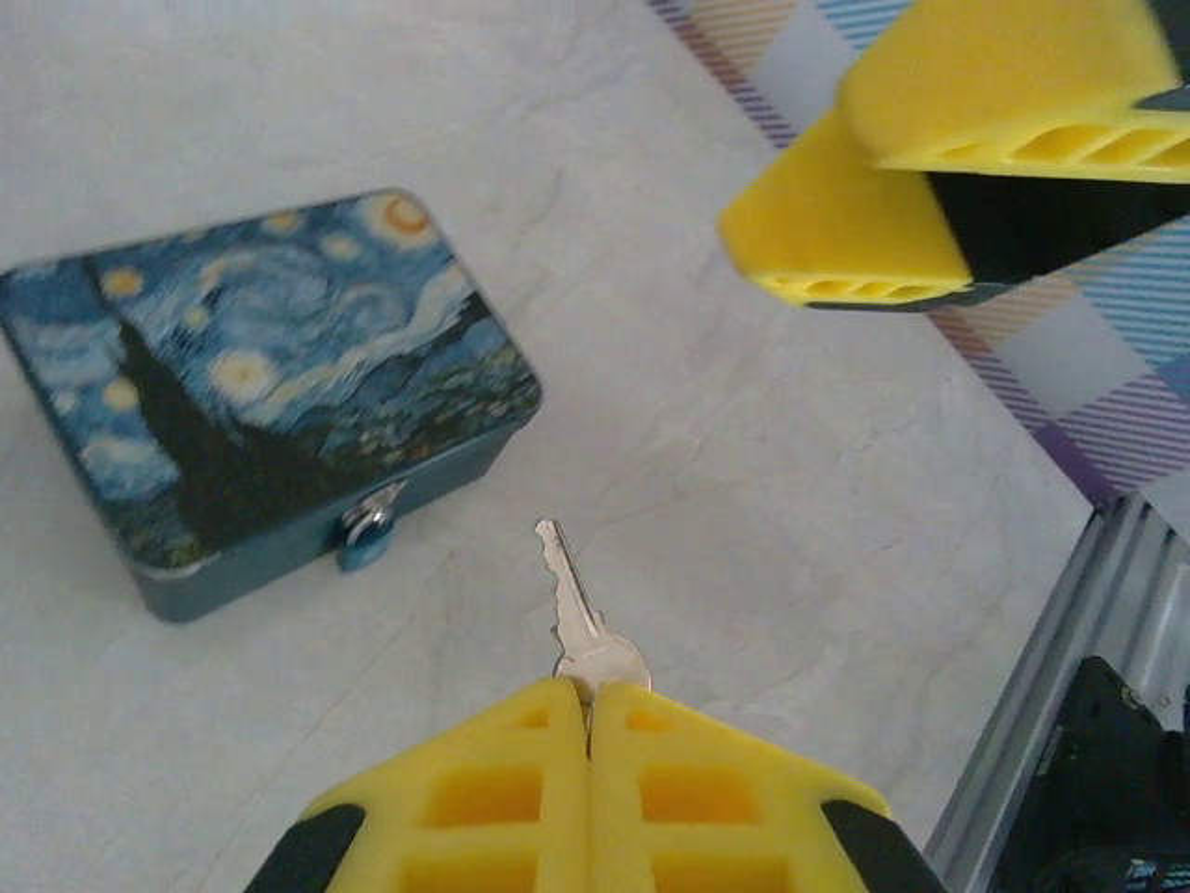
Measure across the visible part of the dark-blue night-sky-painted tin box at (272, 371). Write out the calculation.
Actual span ≈ 17.3 cm
Opposite edges: (79, 474), (463, 270)
Span in pixels = √((463 − 79)² + (474 − 270)²) = 435 px
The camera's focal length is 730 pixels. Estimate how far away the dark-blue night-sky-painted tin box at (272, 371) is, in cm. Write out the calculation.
Depth = focal length × actual span / span in pixels = 730 × 17.3 / 435 = 29.0 cm
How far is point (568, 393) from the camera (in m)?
0.428
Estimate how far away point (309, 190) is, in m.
0.415
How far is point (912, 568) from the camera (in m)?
0.483
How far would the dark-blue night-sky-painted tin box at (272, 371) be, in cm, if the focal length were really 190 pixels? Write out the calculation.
Depth = focal length × actual span / span in pixels = 190 × 17.3 / 435 = 7.6 cm
